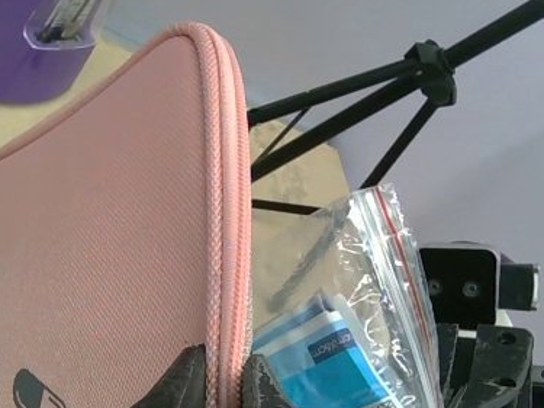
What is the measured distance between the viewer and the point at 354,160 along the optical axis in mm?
1038

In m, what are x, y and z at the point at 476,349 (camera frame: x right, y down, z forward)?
(0.086, 0.061, 0.234)

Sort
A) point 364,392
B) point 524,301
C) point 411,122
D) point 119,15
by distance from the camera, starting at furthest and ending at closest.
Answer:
point 119,15
point 411,122
point 524,301
point 364,392

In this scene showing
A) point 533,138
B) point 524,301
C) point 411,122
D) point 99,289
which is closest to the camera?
point 99,289

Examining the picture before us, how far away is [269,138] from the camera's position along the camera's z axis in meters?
0.86

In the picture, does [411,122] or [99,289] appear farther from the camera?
[411,122]

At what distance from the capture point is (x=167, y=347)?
5.96 inches

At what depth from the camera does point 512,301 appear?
27.9 cm

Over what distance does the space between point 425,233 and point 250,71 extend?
380mm

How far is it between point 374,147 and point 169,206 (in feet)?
2.90

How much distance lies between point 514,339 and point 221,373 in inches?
6.40

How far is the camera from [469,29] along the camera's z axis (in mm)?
862

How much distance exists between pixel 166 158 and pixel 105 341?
2.33 inches

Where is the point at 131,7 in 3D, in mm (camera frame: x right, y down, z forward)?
(-163, -225, 675)

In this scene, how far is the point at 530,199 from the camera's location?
33.08 inches

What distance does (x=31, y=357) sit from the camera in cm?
19.4

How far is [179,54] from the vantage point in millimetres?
188

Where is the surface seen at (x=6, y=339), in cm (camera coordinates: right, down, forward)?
(-10.2, 5.1, 20.8)

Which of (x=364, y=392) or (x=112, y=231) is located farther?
(x=112, y=231)

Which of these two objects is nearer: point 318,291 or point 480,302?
point 318,291

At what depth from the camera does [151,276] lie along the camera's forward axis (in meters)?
0.16

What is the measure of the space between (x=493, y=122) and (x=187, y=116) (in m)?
0.82

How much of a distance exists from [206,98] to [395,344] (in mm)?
88
